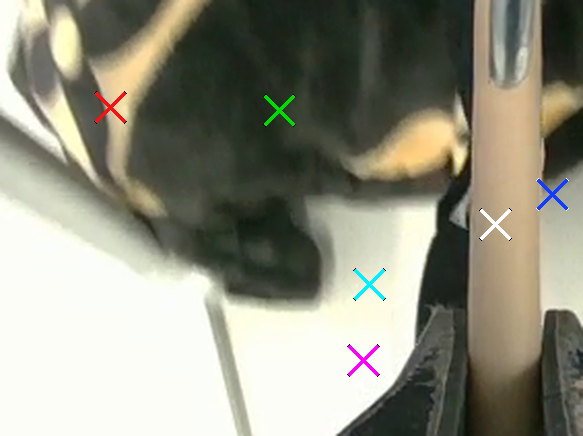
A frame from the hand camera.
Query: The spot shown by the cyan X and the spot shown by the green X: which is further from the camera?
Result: the spot shown by the cyan X
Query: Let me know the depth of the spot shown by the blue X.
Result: approximately 0.479 m
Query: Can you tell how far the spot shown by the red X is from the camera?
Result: approximately 0.397 m
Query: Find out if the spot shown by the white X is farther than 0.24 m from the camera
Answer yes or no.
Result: no
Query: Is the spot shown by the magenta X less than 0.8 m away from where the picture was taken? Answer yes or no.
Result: yes
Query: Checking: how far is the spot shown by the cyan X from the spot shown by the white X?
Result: approximately 0.369 m
